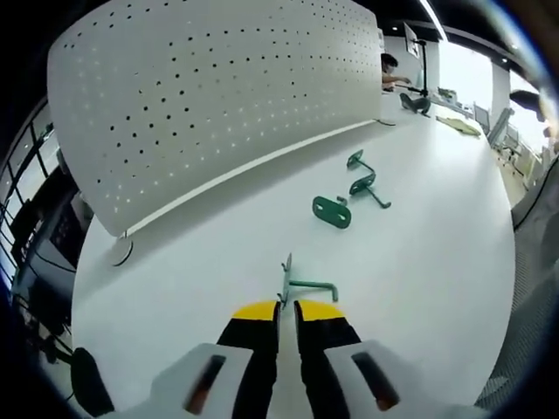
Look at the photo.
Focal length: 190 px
Query: Longest visible extent of the green mounting plate located at (330, 211)? No need to be exact. Reply in plain English.
Result: 4cm.
Query: What's the distance to the green mounting plate located at (330, 211) from the camera position? No need to be exact. Reply in plain English.
Result: I'd estimate 18cm.
